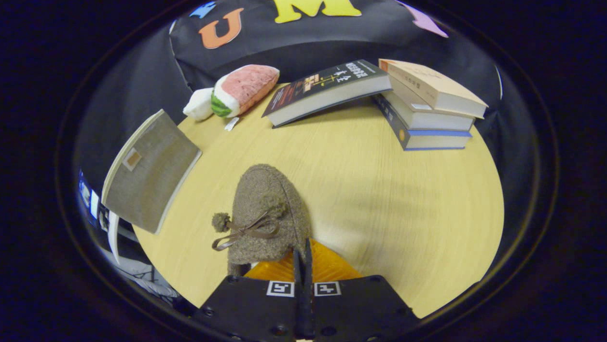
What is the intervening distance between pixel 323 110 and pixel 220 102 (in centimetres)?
27.1

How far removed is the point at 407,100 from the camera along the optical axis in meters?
0.186

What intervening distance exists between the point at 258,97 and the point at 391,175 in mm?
436

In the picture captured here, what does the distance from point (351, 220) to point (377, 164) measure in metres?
0.107

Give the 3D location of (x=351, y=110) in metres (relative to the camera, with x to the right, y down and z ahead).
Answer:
(0.112, -0.165, 0.334)

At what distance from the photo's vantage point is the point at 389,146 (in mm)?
237

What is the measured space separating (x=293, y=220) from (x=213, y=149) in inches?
13.08

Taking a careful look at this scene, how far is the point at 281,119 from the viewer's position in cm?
32.1

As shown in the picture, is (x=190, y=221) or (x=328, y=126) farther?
(x=328, y=126)

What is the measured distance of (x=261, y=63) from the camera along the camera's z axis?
541 mm

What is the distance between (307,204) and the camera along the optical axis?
0.199m

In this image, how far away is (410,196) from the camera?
0.554 feet

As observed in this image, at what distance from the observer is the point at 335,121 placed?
0.314 m

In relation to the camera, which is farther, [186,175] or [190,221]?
[186,175]

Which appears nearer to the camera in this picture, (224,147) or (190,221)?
(190,221)

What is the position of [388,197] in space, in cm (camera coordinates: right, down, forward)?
(11.0, 4.0, 17.7)

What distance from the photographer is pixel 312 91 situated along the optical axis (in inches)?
10.76
